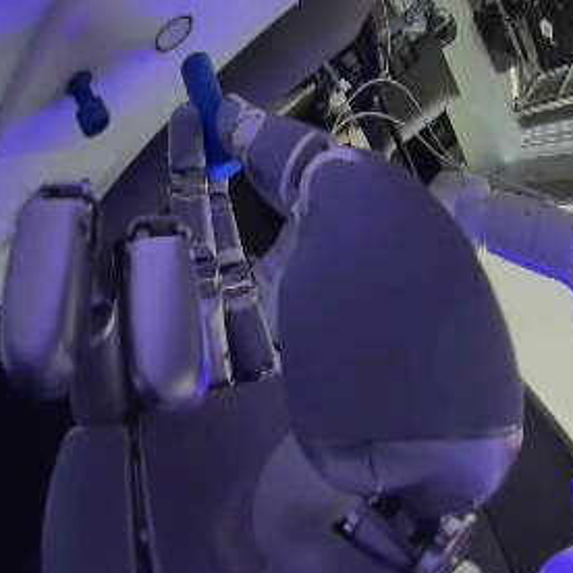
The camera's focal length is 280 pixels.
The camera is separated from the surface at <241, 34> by 164 millimetres.
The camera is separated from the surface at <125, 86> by 115 millimetres.
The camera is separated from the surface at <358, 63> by 587 millimetres.
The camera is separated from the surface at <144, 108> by 155 millimetres.
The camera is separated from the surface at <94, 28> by 67 millimetres.
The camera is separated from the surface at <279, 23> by 193 millimetres.
